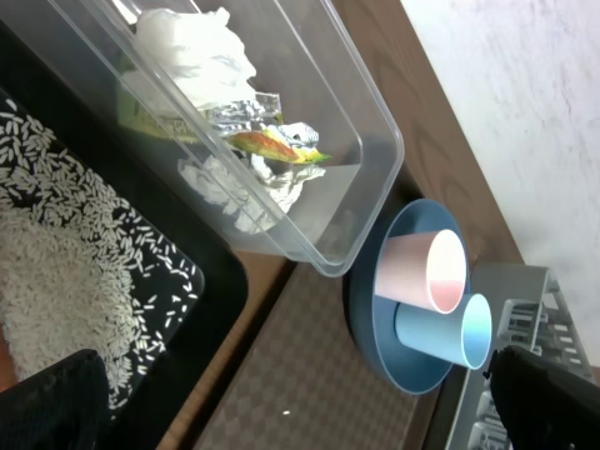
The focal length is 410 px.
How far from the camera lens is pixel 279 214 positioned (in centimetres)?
21.9

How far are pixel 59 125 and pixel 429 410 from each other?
0.514 metres

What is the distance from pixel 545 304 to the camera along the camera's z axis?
0.646m

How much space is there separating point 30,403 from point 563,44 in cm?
57.2

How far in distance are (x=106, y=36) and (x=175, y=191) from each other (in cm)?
11.6

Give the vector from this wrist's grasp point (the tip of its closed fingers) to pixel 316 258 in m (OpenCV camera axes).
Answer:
(0.012, -0.014, 0.148)

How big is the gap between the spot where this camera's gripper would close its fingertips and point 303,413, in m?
0.300

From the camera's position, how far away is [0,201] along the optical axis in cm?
21.0

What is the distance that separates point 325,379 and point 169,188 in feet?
0.768

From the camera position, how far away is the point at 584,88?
1.600 ft

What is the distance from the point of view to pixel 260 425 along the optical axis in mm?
329

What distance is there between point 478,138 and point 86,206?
559mm

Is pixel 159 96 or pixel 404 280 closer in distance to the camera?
pixel 159 96

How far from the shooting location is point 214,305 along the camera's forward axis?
28.7cm

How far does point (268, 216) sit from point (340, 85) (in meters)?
0.124

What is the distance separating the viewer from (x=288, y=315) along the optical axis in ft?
1.153

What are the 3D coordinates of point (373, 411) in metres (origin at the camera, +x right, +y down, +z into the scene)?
(0.079, 0.202, 0.437)

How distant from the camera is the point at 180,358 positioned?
0.268 metres

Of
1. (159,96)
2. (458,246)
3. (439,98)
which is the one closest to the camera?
(159,96)

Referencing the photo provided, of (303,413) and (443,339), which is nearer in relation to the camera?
(303,413)

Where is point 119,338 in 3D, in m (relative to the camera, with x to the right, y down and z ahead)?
(-0.113, 0.071, 0.252)

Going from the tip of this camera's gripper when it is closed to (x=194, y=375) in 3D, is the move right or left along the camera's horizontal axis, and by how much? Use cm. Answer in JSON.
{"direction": "left", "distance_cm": 6.6}

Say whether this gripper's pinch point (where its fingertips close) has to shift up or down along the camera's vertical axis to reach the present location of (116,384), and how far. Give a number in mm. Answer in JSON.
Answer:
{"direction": "down", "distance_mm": 66}

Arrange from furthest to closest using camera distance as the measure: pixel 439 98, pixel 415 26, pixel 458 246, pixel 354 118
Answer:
pixel 439 98, pixel 415 26, pixel 458 246, pixel 354 118

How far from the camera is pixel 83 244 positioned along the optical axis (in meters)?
0.238

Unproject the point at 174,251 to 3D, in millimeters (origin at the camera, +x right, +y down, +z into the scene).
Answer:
(-87, 19, 280)

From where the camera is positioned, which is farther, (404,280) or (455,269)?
(455,269)
